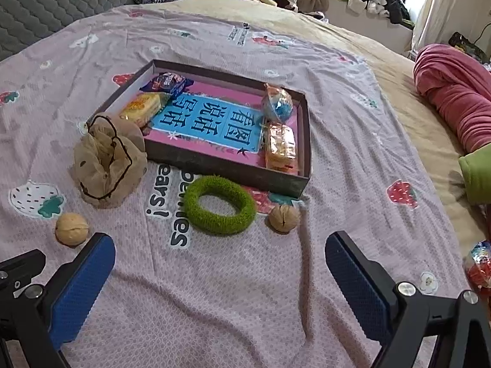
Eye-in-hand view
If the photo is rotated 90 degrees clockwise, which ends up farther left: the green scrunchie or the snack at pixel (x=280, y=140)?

The green scrunchie

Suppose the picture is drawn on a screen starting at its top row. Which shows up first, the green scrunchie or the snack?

The snack

